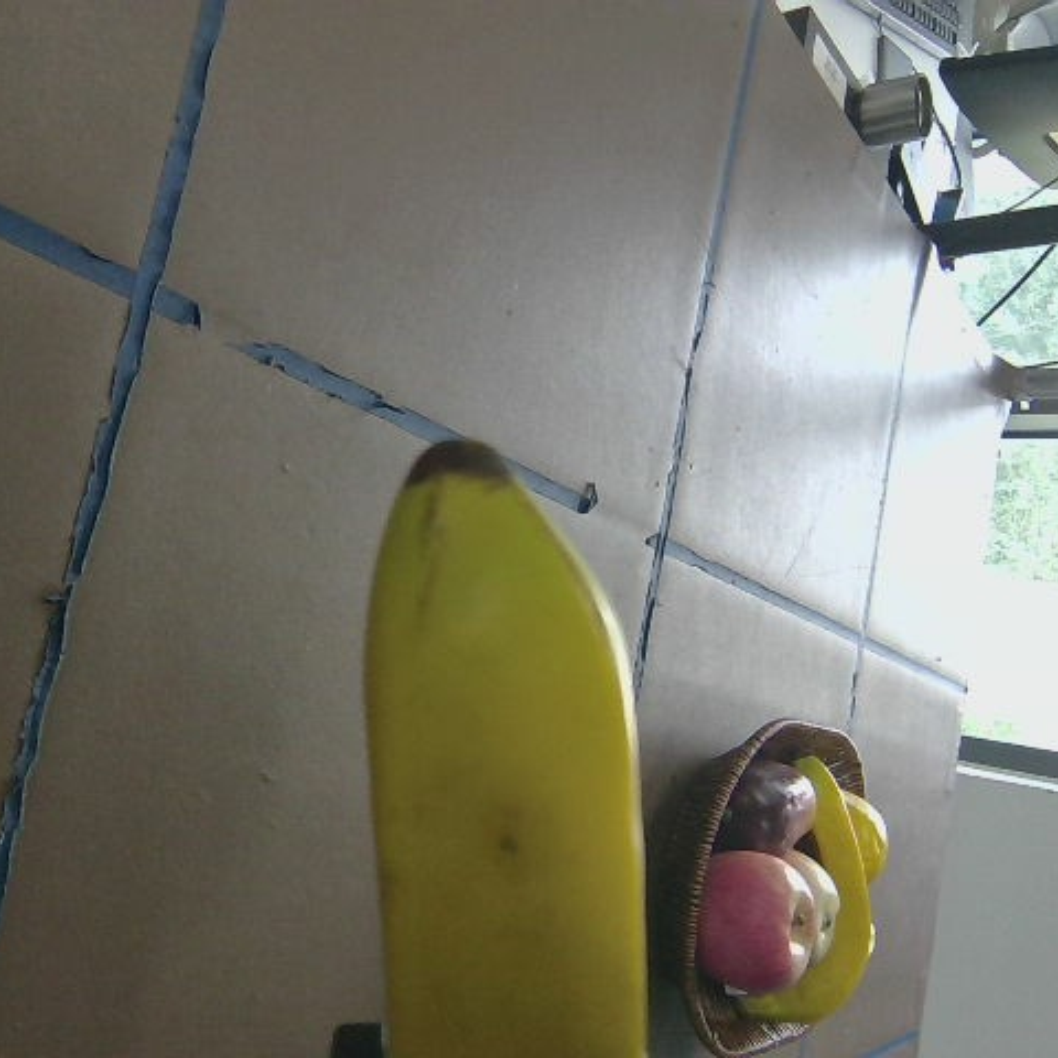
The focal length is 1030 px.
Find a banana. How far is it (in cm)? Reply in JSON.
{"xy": [503, 743], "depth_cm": 11.0}
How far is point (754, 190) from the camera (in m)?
0.721
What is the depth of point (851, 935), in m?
0.707
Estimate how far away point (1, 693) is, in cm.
33.3
